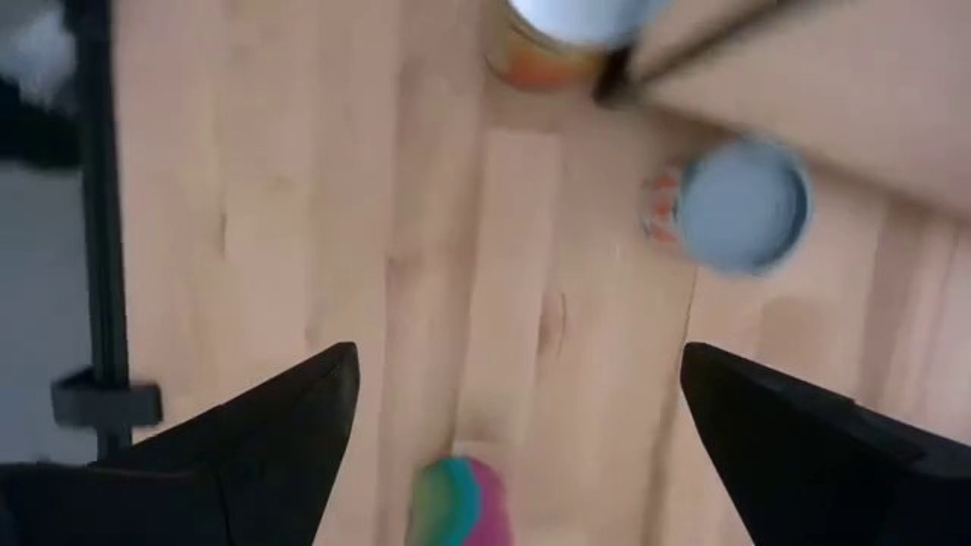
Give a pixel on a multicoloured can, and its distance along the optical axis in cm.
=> x=463, y=493, 27.2 cm
